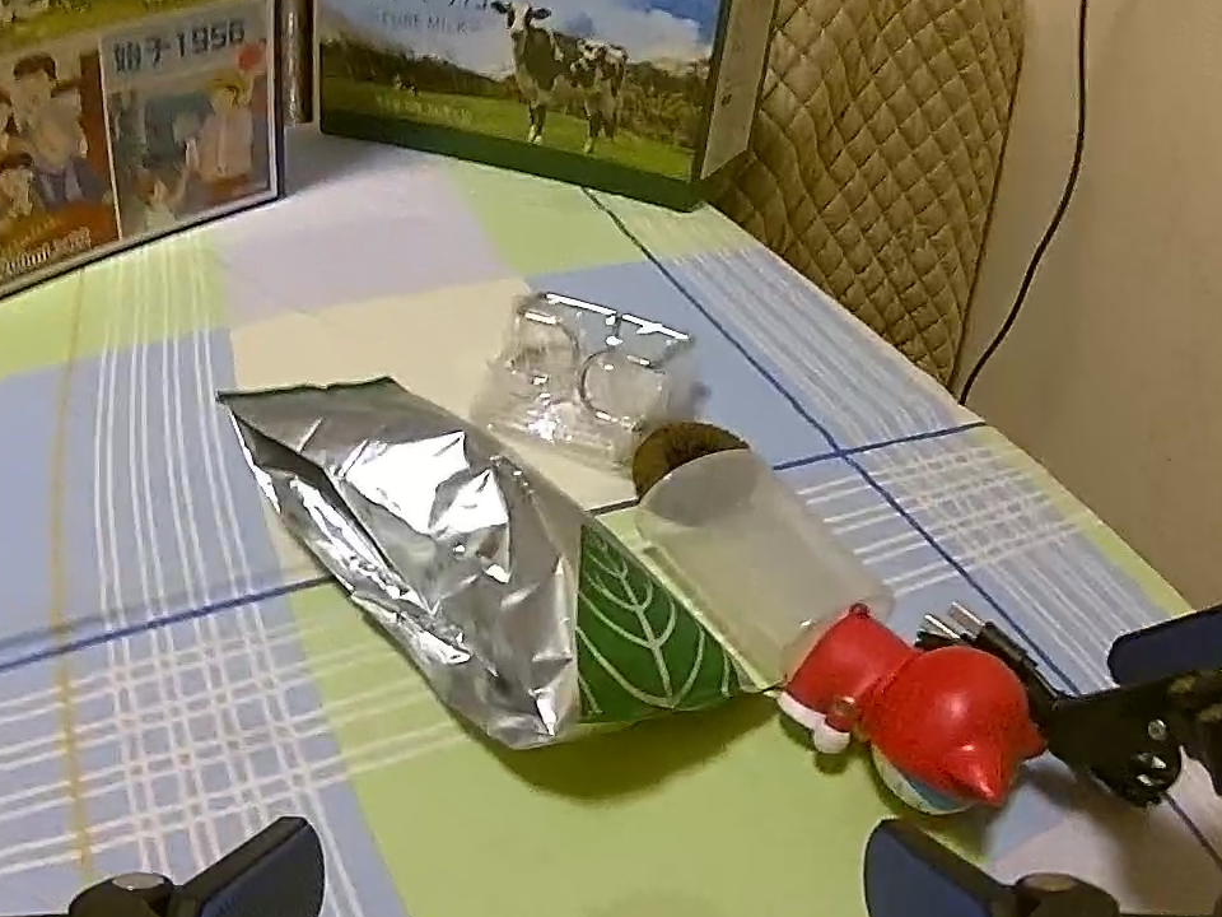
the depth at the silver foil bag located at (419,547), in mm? It's roughly 270mm from the lens.
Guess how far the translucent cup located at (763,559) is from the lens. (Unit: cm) It's 32.5cm away.
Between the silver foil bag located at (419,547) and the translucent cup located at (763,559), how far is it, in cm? My estimate is 12.1cm.
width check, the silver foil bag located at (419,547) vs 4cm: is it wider yes
